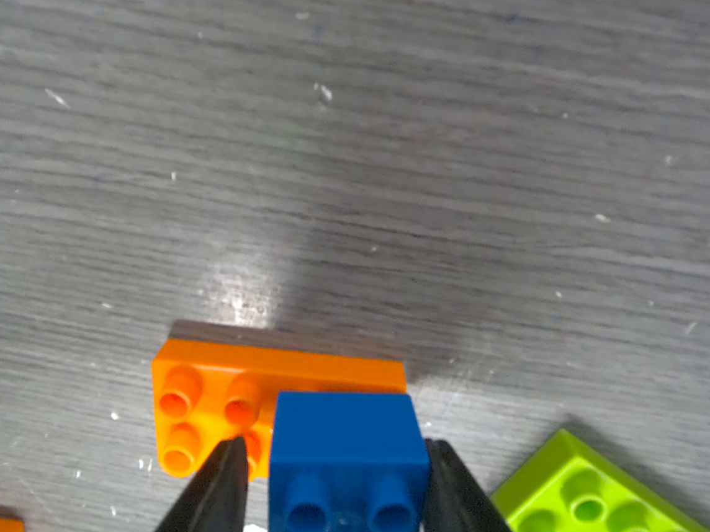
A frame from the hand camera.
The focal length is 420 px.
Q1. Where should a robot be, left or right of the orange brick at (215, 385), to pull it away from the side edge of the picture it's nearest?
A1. Right

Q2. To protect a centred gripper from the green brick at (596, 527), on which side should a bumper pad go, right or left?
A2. Right

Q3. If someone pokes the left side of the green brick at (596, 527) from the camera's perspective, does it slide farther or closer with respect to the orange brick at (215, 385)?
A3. Farther

